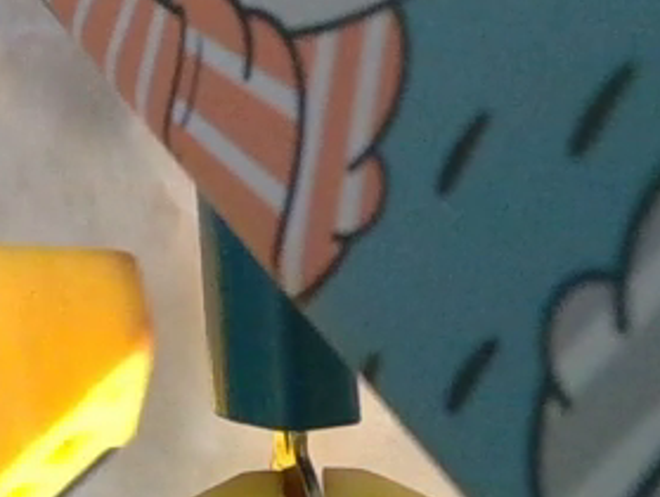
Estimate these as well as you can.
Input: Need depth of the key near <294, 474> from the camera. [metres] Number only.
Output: 0.088
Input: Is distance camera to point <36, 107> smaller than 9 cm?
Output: No
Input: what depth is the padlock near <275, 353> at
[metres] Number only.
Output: 0.083
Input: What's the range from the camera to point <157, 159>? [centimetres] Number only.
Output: 17.8
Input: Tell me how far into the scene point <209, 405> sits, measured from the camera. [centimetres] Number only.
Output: 16.8
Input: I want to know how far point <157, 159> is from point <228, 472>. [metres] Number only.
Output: 0.059
